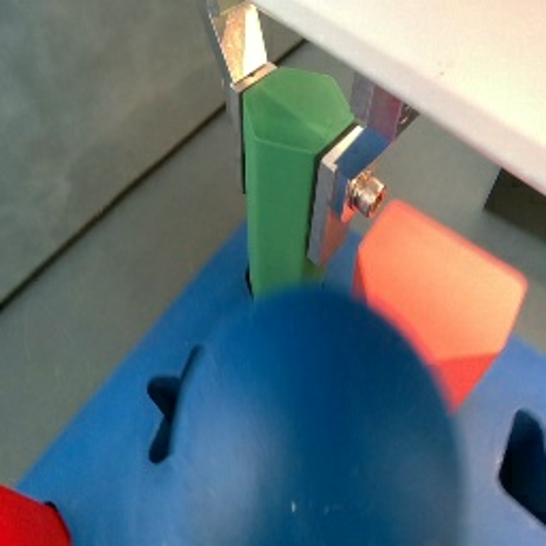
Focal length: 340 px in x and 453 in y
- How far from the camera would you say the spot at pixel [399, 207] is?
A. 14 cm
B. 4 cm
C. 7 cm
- A. 14 cm
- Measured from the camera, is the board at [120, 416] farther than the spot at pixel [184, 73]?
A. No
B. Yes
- A. No
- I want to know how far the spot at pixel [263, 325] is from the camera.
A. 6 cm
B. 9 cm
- A. 6 cm
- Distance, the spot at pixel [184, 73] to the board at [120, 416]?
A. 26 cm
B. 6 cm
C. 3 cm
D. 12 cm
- A. 26 cm
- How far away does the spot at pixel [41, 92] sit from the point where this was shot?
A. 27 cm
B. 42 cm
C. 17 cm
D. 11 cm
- A. 27 cm
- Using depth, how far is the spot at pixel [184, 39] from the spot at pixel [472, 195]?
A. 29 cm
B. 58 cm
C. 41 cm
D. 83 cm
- A. 29 cm
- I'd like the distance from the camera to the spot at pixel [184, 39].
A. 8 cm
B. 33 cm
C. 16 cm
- B. 33 cm
